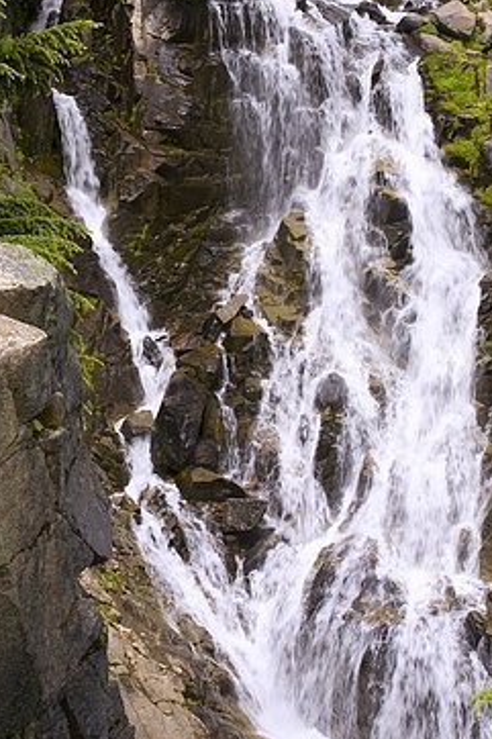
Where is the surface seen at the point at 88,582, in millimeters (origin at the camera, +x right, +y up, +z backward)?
(-2740, -3691, -16246)

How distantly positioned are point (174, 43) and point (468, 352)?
1096 cm

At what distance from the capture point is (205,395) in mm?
20577

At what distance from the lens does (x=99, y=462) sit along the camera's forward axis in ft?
64.9

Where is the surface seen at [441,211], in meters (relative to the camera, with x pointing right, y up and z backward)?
(4.93, 3.97, -22.23)

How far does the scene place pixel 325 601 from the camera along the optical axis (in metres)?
18.7

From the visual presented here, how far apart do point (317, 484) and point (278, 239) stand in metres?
6.23

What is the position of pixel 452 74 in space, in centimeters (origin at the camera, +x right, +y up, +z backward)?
(560, 800, -2362)

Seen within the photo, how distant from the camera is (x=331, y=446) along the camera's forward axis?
20.3m

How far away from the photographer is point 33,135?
22122mm

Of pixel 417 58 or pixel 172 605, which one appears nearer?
pixel 172 605

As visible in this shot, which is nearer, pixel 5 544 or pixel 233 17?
pixel 5 544

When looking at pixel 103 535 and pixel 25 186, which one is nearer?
pixel 103 535

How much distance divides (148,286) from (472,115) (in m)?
9.48

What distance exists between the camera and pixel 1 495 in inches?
295

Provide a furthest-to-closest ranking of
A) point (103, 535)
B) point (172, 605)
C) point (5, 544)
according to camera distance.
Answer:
point (172, 605), point (103, 535), point (5, 544)

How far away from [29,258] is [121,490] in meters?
11.5

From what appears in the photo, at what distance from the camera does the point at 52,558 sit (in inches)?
337

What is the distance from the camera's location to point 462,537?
19.6 meters

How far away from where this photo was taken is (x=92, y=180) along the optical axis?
22781 millimetres

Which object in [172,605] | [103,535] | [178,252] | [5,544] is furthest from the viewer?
[178,252]

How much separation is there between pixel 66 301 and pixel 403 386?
1307 cm

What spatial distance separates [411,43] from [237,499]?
1375 centimetres
